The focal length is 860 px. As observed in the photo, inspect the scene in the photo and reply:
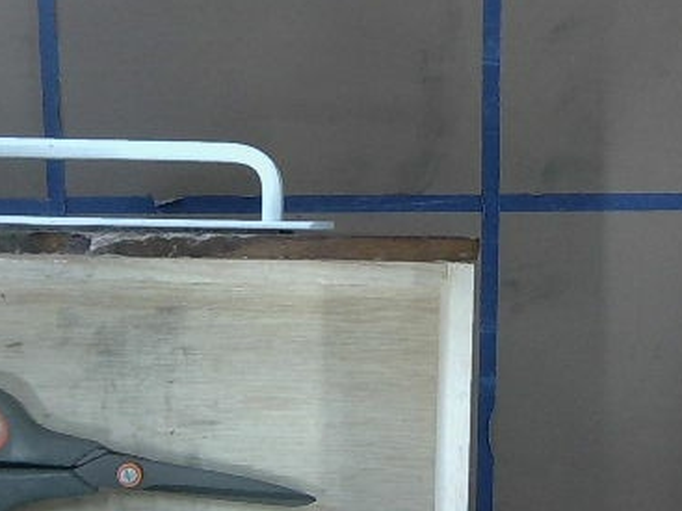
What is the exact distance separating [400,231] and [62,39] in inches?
8.43

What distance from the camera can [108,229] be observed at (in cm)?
32.4

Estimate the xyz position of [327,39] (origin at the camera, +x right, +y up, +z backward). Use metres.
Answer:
(-0.007, 0.118, -0.471)

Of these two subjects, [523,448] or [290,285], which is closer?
[290,285]

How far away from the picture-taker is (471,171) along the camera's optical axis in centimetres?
47.8

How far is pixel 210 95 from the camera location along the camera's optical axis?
48.0cm

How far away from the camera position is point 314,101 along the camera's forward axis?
47.7cm

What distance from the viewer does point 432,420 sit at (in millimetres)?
379

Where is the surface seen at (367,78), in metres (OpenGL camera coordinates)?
(0.014, 0.098, -0.473)

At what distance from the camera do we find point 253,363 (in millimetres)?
381

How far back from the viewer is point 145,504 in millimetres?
387

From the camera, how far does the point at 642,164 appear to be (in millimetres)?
471

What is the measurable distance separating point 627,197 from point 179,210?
0.829ft

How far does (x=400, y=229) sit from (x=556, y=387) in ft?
0.425

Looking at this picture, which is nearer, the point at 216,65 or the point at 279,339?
the point at 279,339

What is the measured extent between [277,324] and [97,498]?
0.111 metres

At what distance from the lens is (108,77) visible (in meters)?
0.482

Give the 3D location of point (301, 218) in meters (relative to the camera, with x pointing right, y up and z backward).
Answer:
(-0.022, 0.021, -0.487)

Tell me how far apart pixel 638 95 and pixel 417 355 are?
0.677 ft

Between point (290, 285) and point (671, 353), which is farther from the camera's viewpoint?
point (671, 353)

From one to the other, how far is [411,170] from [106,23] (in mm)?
186
